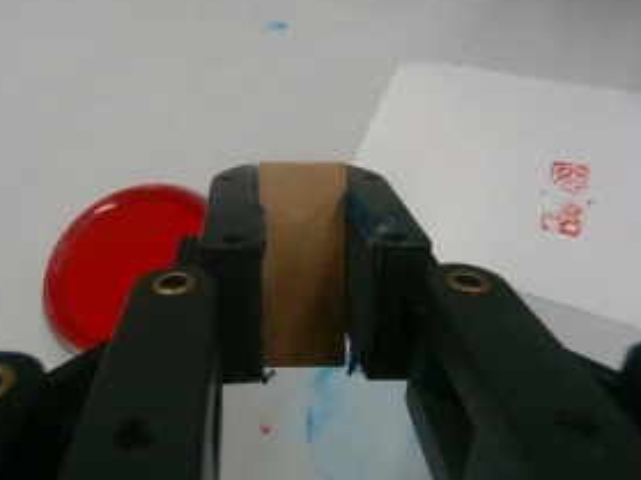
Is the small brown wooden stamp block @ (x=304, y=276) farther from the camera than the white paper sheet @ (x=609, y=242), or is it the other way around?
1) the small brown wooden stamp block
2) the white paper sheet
2) the white paper sheet
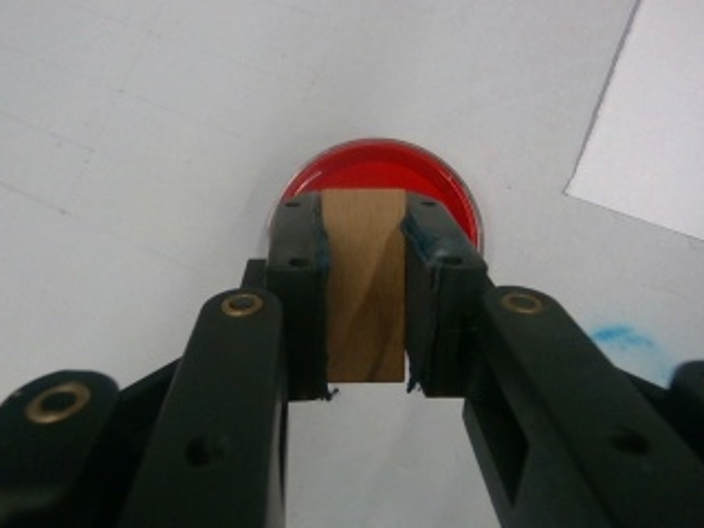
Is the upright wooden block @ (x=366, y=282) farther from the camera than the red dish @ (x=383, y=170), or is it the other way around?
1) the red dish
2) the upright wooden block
1) the red dish
